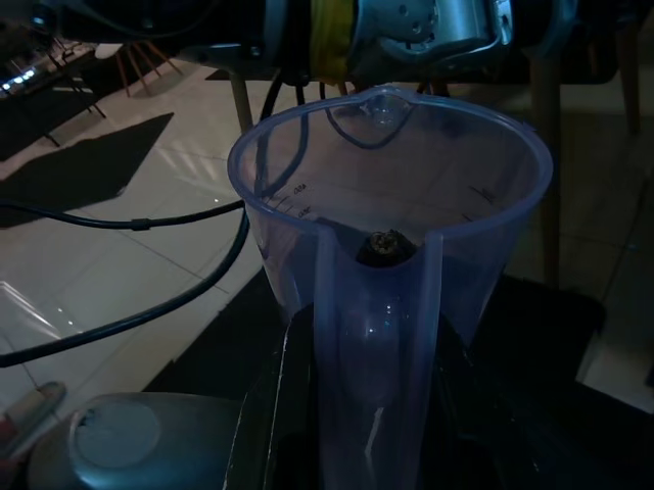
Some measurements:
Distance of the surface at (334, 250) from camera < 6.7 inches?
Yes.
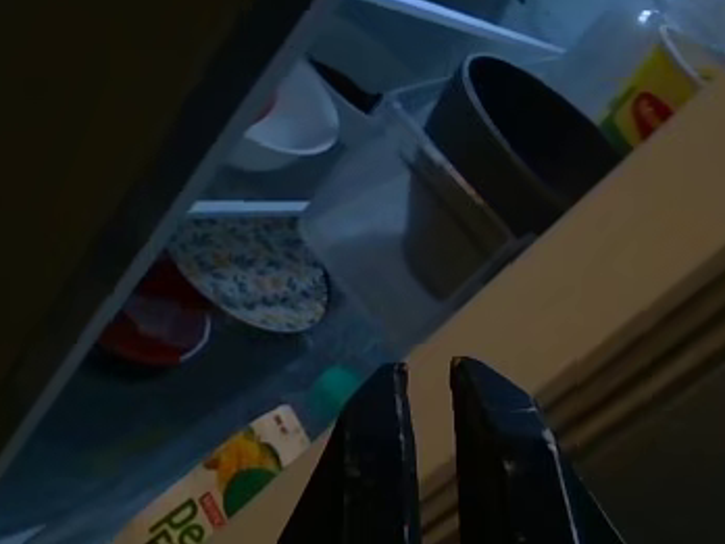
Distance of the surface at (340, 444) from camera < 1.4 inches?
No.
